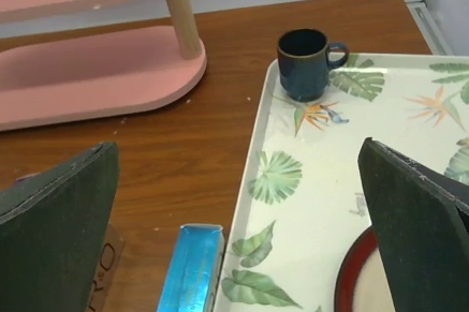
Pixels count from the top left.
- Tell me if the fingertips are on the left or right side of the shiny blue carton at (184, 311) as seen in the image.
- right
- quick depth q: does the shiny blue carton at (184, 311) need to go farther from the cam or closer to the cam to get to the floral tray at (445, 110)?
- farther
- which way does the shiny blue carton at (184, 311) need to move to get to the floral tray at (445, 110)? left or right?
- right
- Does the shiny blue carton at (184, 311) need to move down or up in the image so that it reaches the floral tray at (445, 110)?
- up
